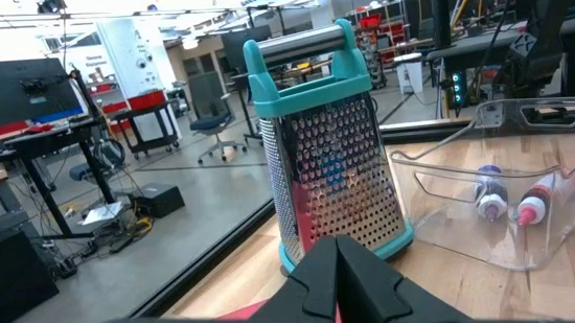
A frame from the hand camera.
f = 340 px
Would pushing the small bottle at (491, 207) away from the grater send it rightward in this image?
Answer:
yes
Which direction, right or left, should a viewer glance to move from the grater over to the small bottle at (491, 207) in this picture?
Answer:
right
